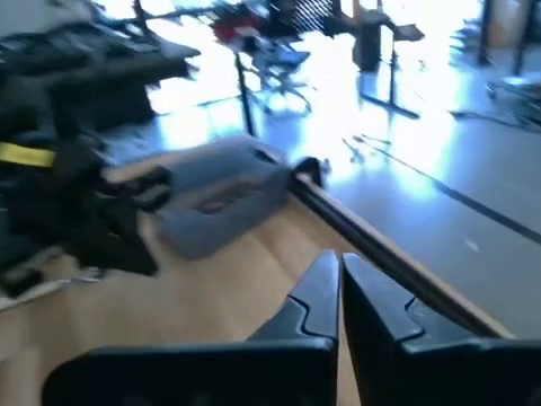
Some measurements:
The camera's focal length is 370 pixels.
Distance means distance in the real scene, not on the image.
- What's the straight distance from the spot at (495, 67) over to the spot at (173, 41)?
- My estimate is 4.14 meters.
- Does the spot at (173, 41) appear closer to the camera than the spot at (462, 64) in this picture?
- yes
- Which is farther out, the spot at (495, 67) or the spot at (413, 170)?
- The spot at (495, 67), it's more distant.
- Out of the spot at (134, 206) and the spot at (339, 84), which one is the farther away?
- The spot at (339, 84) is farther.
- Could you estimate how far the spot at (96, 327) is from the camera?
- It's 0.42 meters away.
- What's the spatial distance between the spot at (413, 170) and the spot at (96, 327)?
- It's about 2.22 meters.
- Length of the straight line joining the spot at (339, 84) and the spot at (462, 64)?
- About 1.68 meters, straight-line.
